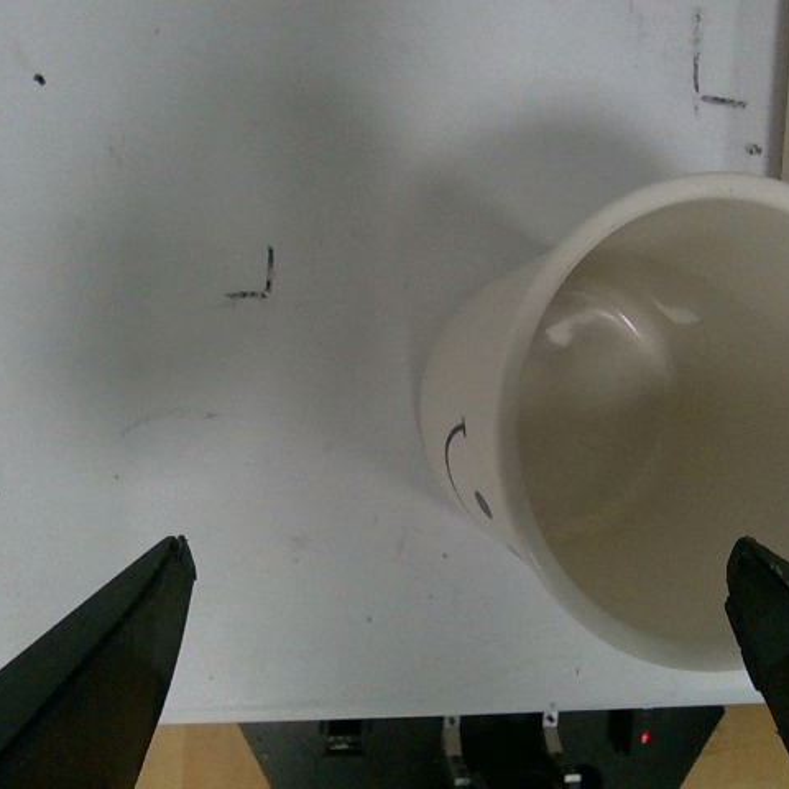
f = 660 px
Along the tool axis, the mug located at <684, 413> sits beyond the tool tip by 9.4 cm.
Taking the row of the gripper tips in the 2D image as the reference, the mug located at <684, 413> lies above it.
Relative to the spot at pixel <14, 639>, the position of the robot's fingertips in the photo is higher.
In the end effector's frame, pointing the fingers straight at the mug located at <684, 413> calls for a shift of 8.2 cm to the right and 3.3 cm down.
